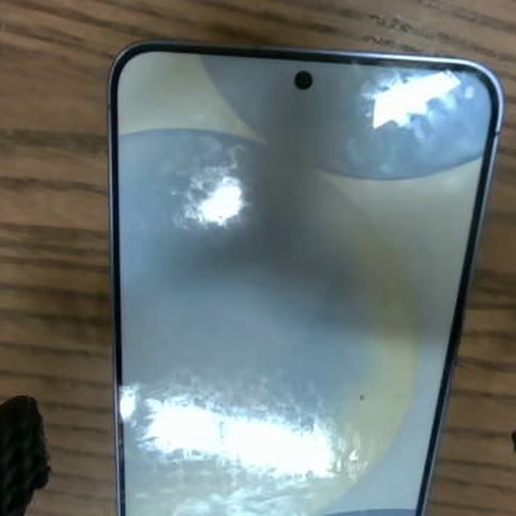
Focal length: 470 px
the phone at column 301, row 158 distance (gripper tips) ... 0.055 metres.
